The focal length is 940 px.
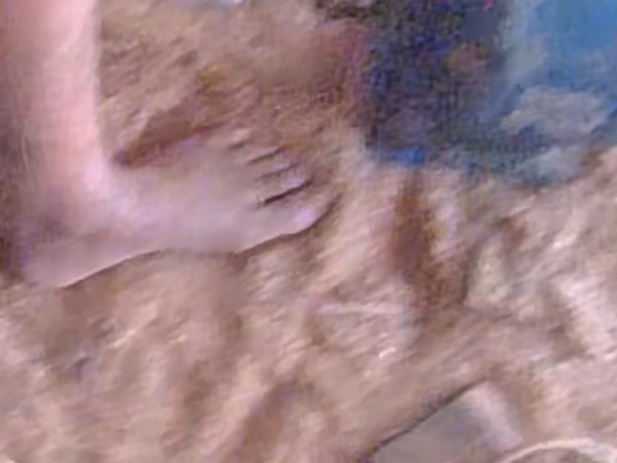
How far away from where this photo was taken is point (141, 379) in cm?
68.6

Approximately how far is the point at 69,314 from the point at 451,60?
0.33 metres

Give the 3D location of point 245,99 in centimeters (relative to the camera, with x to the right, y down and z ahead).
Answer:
(-4.9, -10.1, 72.8)

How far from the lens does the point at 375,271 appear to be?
72.8 cm

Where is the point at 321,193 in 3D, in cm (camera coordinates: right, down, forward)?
(0.8, -2.9, 72.0)

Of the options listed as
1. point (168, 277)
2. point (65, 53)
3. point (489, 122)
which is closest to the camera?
point (65, 53)

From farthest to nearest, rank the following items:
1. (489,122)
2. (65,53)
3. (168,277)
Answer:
(168,277)
(489,122)
(65,53)

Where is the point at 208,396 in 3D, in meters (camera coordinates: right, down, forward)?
(-0.075, 0.124, 0.699)

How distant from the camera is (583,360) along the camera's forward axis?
2.362ft

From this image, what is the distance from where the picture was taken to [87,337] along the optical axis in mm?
688

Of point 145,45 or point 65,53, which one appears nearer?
point 65,53

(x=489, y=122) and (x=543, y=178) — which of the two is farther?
(x=543, y=178)

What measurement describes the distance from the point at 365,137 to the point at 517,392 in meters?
0.21

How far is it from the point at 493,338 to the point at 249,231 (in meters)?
0.20

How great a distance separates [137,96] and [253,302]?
184mm

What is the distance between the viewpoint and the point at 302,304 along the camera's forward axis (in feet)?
2.36

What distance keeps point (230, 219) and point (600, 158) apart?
281mm

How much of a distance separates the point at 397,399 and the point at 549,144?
20.8 cm

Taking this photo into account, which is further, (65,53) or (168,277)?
(168,277)

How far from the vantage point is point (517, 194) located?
74.0 cm

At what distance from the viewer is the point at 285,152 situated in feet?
2.37

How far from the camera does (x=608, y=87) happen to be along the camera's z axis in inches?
23.79

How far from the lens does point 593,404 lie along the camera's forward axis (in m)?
0.71
